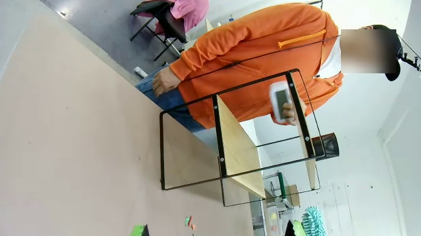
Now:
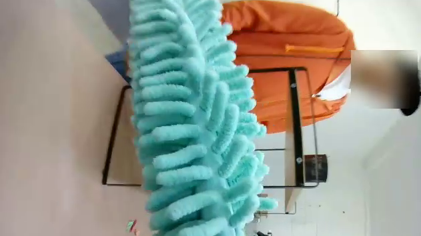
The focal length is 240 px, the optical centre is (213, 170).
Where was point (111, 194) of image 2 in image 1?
[169, 197]
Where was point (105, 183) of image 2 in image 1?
[163, 188]
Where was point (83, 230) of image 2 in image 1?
[155, 226]
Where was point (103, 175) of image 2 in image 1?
[161, 183]
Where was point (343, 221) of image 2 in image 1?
[372, 196]
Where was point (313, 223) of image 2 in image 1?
[345, 203]
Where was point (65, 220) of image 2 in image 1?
[142, 220]
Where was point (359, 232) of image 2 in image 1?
[390, 203]
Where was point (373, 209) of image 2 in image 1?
[398, 177]
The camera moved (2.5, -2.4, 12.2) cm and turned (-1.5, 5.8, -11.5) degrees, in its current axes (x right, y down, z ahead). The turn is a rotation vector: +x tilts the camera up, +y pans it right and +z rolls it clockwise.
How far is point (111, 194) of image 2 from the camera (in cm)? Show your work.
In image 1: (169, 197)
Lens distortion: too large to triangulate
Depth ~ 42.8 cm
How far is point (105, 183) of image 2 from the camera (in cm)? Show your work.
In image 1: (163, 188)
Lens distortion: too large to triangulate
Depth ~ 40.7 cm
